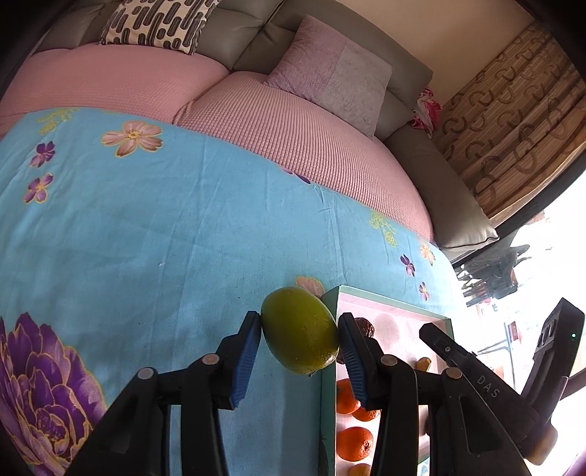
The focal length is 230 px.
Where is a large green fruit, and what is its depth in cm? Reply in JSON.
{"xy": [300, 329], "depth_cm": 10.7}
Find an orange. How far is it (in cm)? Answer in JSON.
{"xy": [355, 442], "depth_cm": 15.1}
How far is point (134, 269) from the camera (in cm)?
15.6
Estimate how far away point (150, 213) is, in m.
0.183
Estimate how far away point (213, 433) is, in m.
0.046
